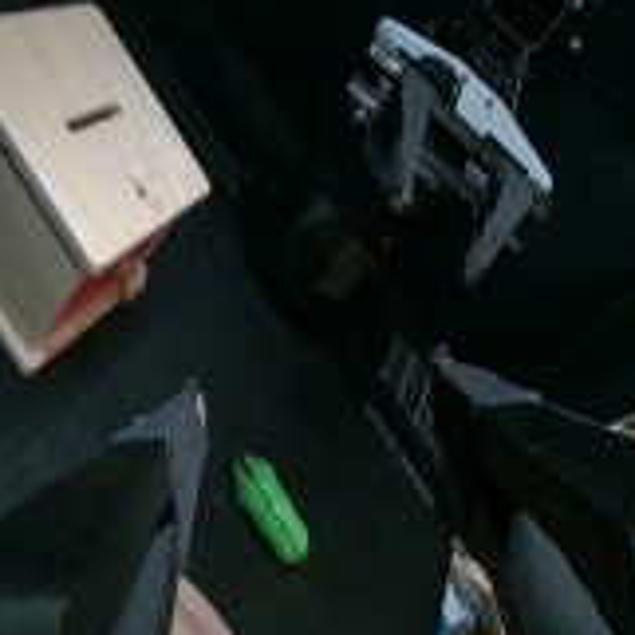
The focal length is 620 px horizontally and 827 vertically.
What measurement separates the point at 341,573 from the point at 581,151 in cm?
44.9

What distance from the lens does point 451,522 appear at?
71.9 centimetres

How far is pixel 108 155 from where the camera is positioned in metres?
0.419

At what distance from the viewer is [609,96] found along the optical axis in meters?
0.681

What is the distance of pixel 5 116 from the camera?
0.375 m

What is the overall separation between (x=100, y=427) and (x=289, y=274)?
0.248 m

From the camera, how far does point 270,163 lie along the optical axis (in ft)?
2.287

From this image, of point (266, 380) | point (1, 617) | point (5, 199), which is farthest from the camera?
point (266, 380)

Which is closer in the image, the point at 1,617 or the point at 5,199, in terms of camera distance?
the point at 1,617

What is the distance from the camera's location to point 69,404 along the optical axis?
44.2 cm

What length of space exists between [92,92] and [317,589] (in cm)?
35.4

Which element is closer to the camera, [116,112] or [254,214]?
[116,112]

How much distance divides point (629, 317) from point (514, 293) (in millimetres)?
135

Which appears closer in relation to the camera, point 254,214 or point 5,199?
point 5,199

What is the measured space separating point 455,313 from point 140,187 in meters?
0.507

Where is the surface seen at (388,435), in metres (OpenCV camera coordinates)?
(0.080, 0.100, 0.705)

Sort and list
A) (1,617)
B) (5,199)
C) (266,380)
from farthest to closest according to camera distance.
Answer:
(266,380) > (5,199) > (1,617)

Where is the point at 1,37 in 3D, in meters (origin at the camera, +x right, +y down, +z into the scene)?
(-0.202, -0.135, 0.389)

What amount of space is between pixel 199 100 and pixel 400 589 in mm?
451

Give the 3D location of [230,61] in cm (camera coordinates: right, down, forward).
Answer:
(-11.0, -24.5, 78.0)

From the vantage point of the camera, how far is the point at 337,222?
62.0 cm

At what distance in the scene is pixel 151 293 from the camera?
53.8cm

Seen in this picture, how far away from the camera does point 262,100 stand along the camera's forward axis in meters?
0.796
